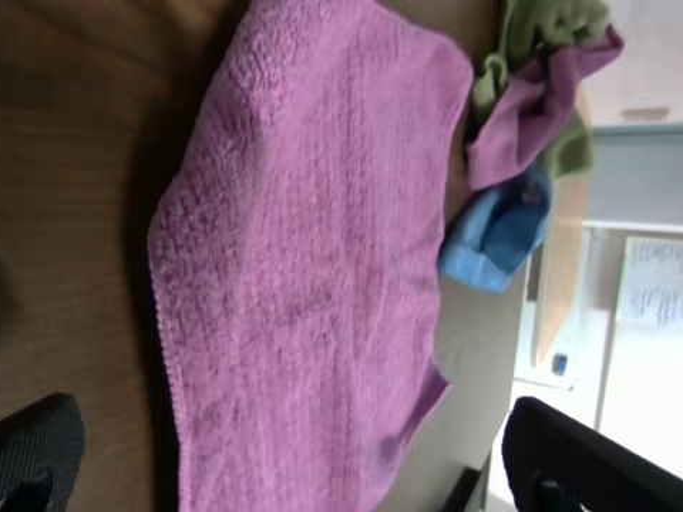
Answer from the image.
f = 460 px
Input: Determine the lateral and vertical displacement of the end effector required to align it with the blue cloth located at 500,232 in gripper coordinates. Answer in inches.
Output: Aligning the claw with the blue cloth located at 500,232 in the tool frame takes 8.4 in right and 4.4 in down.
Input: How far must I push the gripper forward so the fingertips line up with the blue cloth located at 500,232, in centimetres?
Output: Projected onto the approach axis, the distance from the fingertips to the blue cloth located at 500,232 comes to 36.1 cm.
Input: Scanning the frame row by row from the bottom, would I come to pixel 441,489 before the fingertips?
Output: Yes.
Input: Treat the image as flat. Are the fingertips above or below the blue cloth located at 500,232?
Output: The fingertips appear below the blue cloth located at 500,232 in the image.
